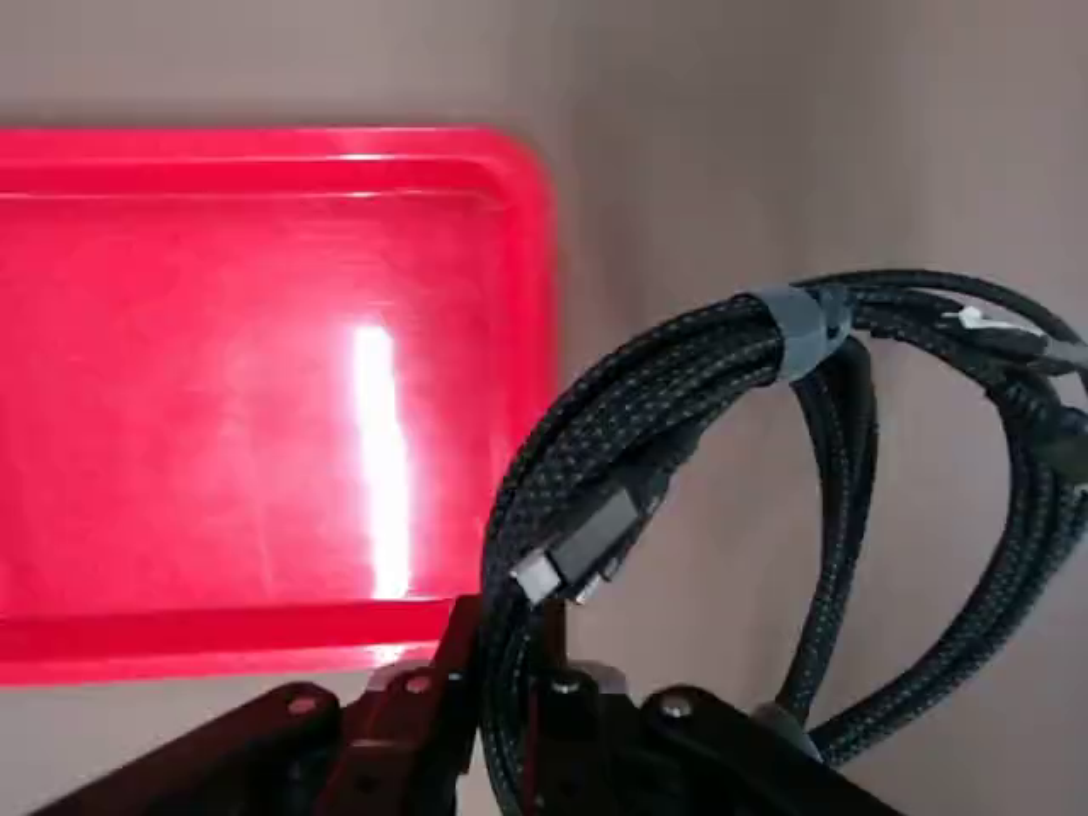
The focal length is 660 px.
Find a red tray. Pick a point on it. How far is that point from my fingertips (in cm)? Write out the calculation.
Where the fingertips would meet: pixel (512, 631), depth ≈ 15.6 cm
Red tray: pixel (277, 339), depth ≈ 32.9 cm
Forward = object depth - fingertip depth = 32.9 - 15.6 = 17.3 cm
Right of the fingertips ≈ -12.6 cm
Down from the fingertips ≈ -9.0 cm
Distance = √(forward² + right² + down²) = √(17.3² + (-12.6)² + (-9.0)²) = 23.2 cm
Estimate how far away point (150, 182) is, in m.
0.300
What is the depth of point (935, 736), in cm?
40.6
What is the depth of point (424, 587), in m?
0.364
